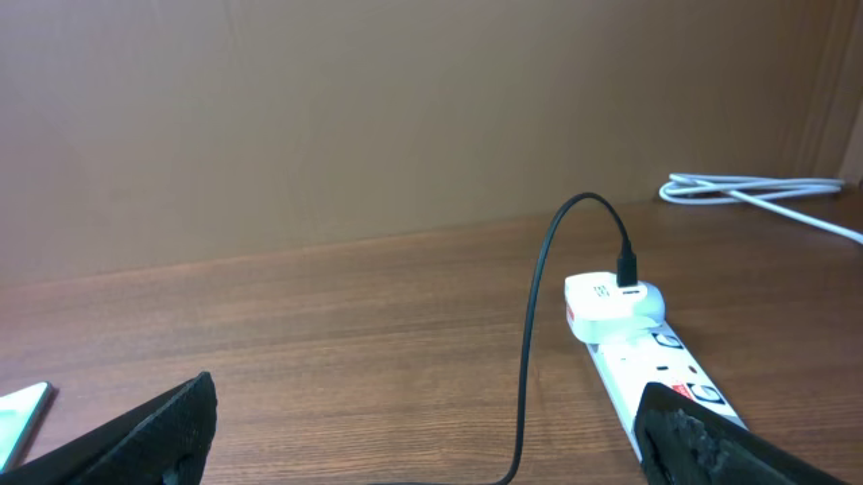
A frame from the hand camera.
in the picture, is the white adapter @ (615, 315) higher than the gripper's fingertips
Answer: Yes.
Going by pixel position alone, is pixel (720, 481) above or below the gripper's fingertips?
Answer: Pixel (720, 481) appears below the gripper's fingertips in the picture.
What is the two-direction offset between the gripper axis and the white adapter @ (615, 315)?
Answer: Move 5.4 in to the right and 4.5 in down.
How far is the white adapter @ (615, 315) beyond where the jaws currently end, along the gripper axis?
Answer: Close to 7.9 in.
